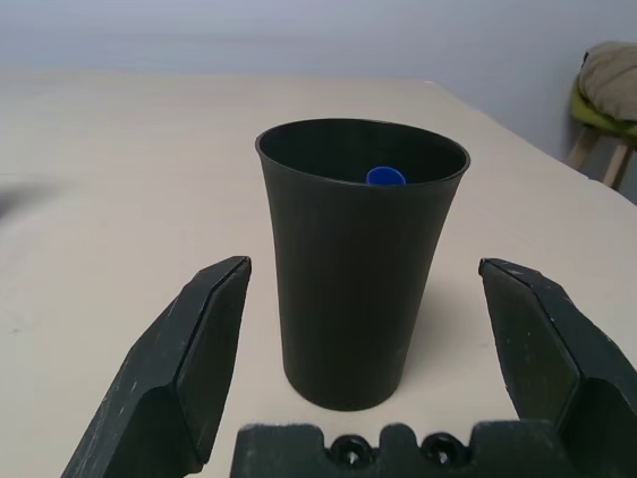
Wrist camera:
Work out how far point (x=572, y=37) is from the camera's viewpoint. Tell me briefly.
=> Looks like 1.34 meters.
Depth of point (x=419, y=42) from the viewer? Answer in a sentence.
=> I'd estimate 1.29 meters.
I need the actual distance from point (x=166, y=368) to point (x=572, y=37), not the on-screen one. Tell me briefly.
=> Around 1.62 meters, point to point.
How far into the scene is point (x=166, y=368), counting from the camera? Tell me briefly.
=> Around 0.08 meters.
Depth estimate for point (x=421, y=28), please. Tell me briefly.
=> Approximately 1.26 meters.
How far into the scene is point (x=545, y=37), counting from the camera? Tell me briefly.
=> Depth: 1.34 meters.
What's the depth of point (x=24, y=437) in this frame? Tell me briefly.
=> 0.19 meters from the camera.
